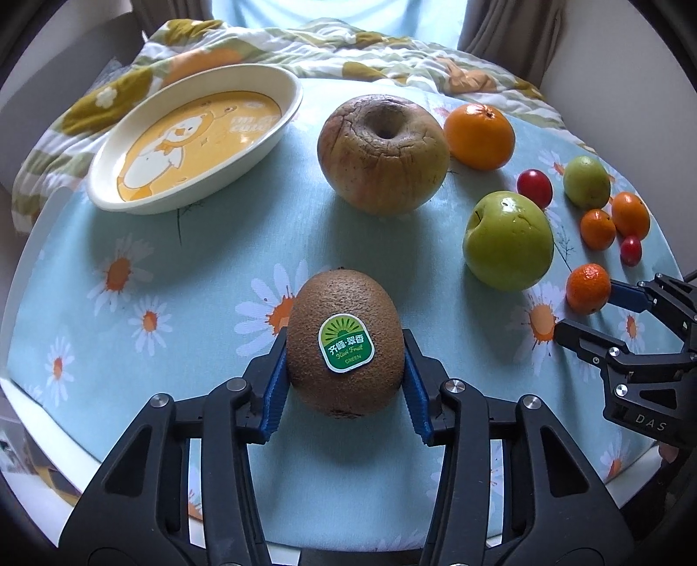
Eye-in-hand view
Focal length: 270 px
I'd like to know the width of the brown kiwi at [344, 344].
The brown kiwi at [344, 344] is roughly 1.7 inches across.
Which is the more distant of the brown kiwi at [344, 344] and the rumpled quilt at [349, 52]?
As for the brown kiwi at [344, 344] and the rumpled quilt at [349, 52], the farther away is the rumpled quilt.
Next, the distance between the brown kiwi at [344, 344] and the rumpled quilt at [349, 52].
As the crow flies, the brown kiwi at [344, 344] to the rumpled quilt at [349, 52] is 39.3 inches.
